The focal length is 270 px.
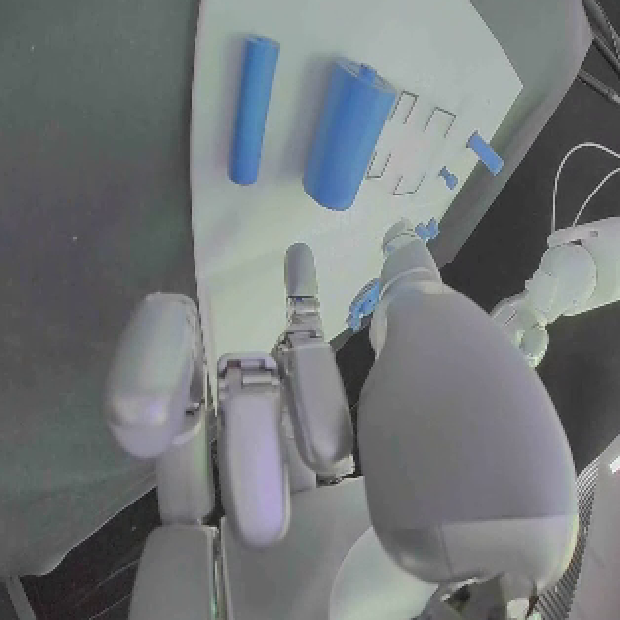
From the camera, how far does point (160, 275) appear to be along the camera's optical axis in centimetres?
13.9

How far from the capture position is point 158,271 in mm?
136

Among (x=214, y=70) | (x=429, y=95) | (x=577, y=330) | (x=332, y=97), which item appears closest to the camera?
(x=214, y=70)

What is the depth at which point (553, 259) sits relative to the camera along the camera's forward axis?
0.946 ft

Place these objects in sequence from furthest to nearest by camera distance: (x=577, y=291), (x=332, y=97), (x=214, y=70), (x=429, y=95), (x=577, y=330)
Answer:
(x=577, y=330) > (x=577, y=291) > (x=429, y=95) > (x=332, y=97) > (x=214, y=70)

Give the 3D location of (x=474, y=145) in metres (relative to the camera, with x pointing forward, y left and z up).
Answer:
(0.230, -0.171, 0.147)

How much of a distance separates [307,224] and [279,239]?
23 mm

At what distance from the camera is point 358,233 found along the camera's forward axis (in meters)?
0.248

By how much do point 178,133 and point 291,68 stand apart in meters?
0.053

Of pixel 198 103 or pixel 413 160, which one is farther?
pixel 413 160

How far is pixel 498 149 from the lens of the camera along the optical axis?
348mm

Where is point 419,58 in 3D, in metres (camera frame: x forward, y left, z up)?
(0.132, -0.063, 0.131)

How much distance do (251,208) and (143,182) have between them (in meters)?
0.062

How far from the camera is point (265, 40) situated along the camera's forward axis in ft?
0.267

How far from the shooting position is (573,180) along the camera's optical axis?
0.434m

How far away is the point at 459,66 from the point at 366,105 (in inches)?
4.95

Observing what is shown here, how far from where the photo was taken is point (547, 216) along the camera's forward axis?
0.519 metres

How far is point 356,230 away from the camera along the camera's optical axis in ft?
0.788

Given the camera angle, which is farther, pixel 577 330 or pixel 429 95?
pixel 577 330

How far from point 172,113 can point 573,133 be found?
2.686 ft

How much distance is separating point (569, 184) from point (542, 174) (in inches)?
3.18

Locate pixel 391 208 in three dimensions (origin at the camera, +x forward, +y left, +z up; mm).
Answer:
(253, -81, 83)

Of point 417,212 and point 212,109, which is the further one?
point 417,212
